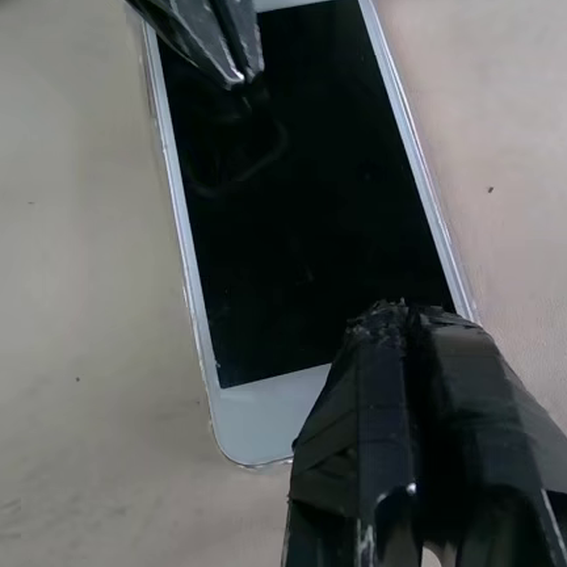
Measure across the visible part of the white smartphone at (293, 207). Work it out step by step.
Physical size ≈ 6.0 cm
Edge pixels: (179, 245), (424, 164)
Apparent size = √((424 - 179)² + (245 - 164)²) = 258 px
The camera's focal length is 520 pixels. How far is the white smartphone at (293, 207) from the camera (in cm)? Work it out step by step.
Distance = focal length · physical size / apparent size = 520 · 6.0 / 258 = 12.1 cm
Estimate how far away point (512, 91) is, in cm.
14.3
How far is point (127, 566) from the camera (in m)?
0.11
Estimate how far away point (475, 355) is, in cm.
7.0
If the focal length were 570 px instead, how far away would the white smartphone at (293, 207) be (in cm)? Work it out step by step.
Distance = focal length · physical size / apparent size = 570 · 6.0 / 258 = 13.3 cm
